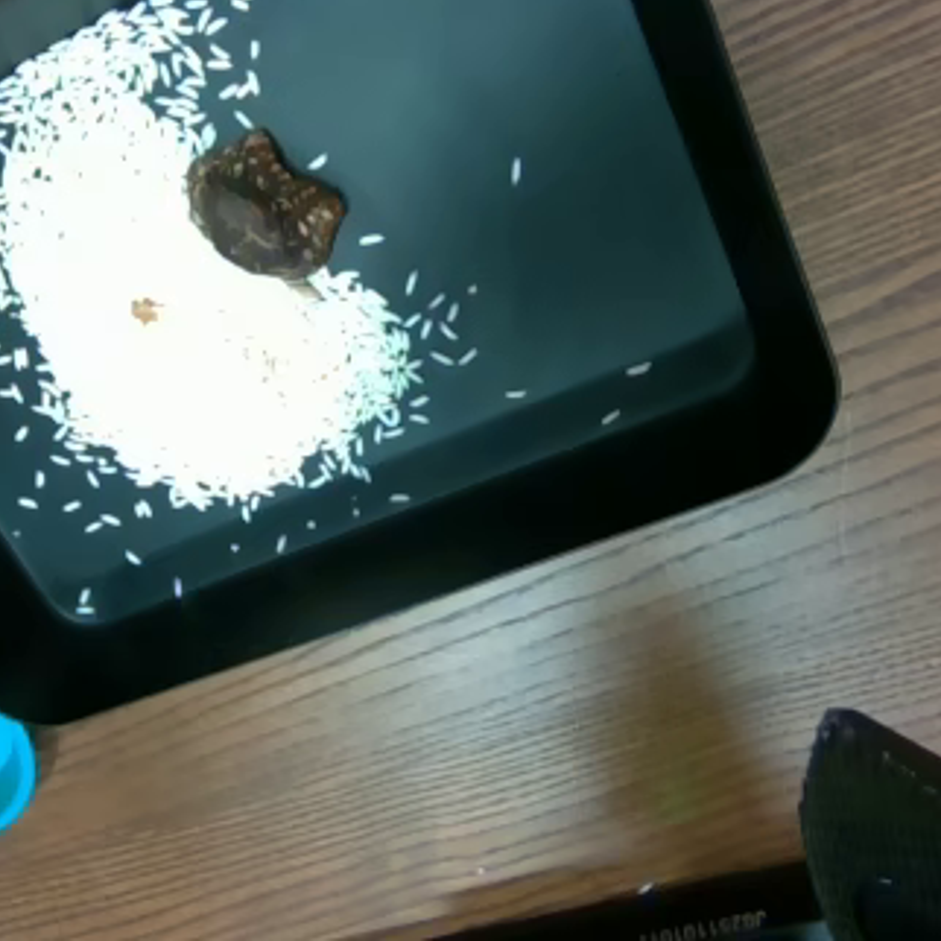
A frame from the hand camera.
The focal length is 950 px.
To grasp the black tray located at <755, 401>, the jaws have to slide right.
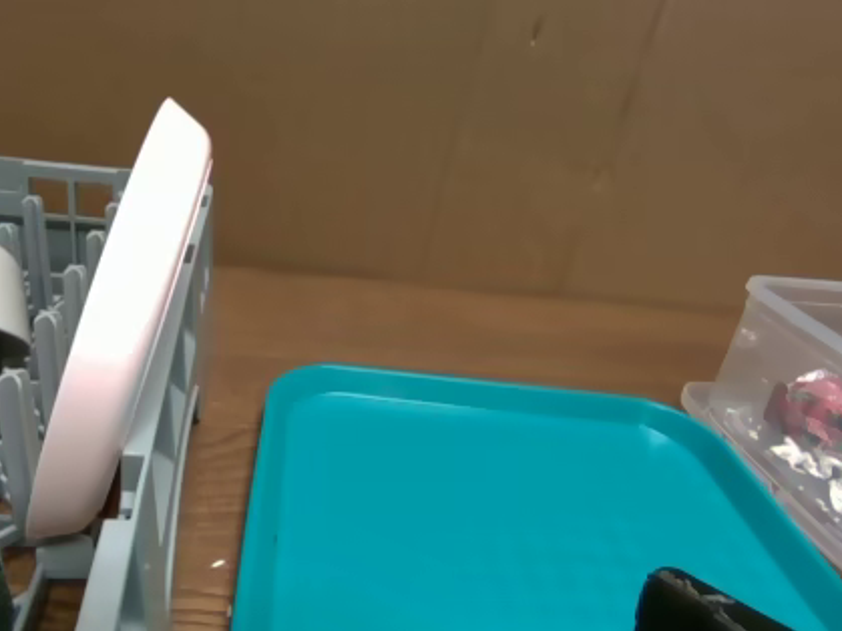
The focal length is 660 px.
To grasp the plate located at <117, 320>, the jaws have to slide left.
